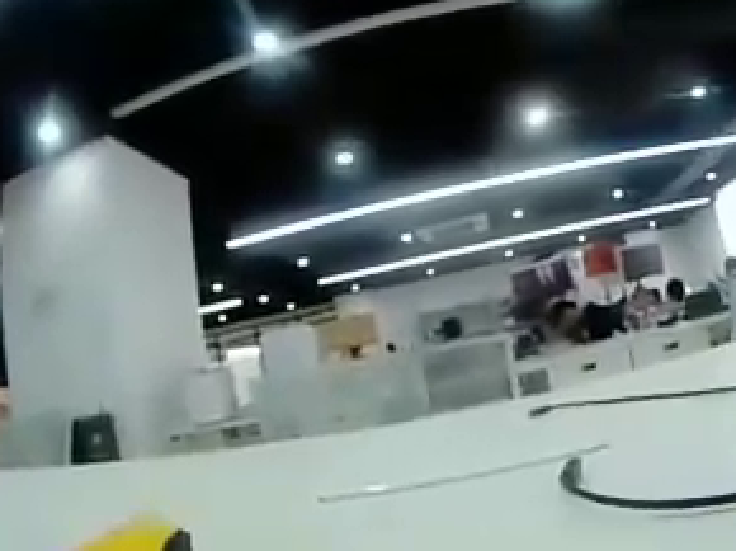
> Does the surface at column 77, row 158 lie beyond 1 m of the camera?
yes
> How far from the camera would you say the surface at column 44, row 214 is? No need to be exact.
about 2.9 m
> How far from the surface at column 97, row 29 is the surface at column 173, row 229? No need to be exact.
about 1.5 m
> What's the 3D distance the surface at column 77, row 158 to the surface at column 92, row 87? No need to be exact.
about 0.5 m
